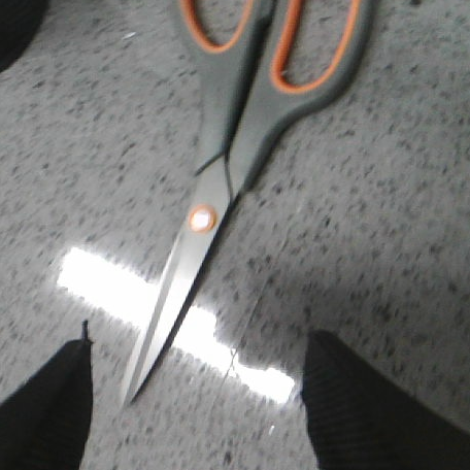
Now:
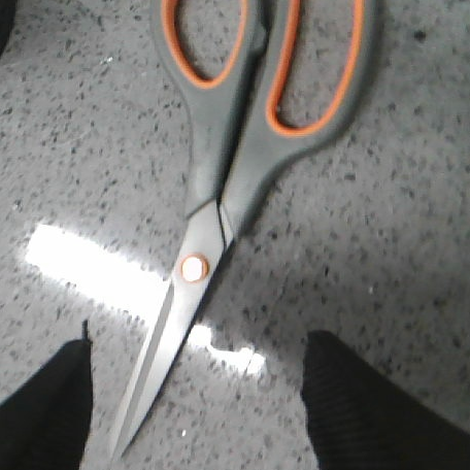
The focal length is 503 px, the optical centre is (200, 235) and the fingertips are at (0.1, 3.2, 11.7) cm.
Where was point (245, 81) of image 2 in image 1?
[253, 47]
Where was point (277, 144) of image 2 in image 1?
[282, 101]
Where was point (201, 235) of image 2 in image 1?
[210, 189]
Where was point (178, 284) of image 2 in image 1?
[187, 237]
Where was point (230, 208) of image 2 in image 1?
[237, 162]
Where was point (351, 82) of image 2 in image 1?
[352, 39]
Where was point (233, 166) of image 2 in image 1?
[240, 124]
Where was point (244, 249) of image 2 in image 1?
[250, 204]
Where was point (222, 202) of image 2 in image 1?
[230, 158]
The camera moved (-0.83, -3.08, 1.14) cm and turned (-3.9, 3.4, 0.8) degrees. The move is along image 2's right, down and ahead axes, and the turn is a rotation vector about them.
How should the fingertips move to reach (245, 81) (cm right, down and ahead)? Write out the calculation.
Match in image 1: (253, 47)
Lens distortion: small
Without the rotation = (253, 47) rotated by (3.9, -3.4, -0.8) degrees = (221, 7)
Parallax in y = 7 - 81 = -74 px
Pixels from centre = 7 - 235 = -228 px
Depth = (focal length * move down - pixels from centre * move ahead) / parallax = (503 * (-3.08) - (-228) * 1.14) / (-74) = (-1549.24 - (-259.92)) / (-74) = -1289.32 / (-74) = 17.4 cm
Right of the camera = (x - centre x) * depth / focal length = (245 - 200) * 17.4 / 503 = 1.6 cm
Down from the camera = (y - centre y) * depth / focal length = (81 - 235) * 17.4 / 503 = -5.3 cm
Offset = (right, down, depth) - fingertips = (1.6, -5.3, 17.4) - (0.1, 3.2, 11.7) = (1.5, -8.5, 5.7) cm
Is that point where the fingertips would close? no
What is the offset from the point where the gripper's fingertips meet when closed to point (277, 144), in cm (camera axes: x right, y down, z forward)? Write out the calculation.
Match in image 1: (282, 101)
Lens distortion: small
Without the rotation = (282, 101) rotated by (3.9, -3.4, -0.8) degrees = (251, 64)
Parallax in y = 64 - 144 = -80 px
Pixels from centre = 64 - 235 = -171 px
Depth = (focal length * move down - pixels from centre * move ahead) / parallax = (503 * (-3.08) - (-171) * 1.14) / (-80) = (-1549.24 - (-194.94)) / (-80) = -1354.3 / (-80) = 16.9 cm
Right of the camera = (x - centre x) * depth / focal length = (277 - 200) * 16.9 / 503 = 2.6 cm
Down from the camera = (y - centre y) * depth / focal length = (144 - 235) * 16.9 / 503 = -3.1 cm
Offset = (right, down, depth) - fingertips = (2.6, -3.1, 16.9) - (0.1, 3.2, 11.7) = (2.5, -6.3, 5.2) cm
Is that point where the fingertips would close? no
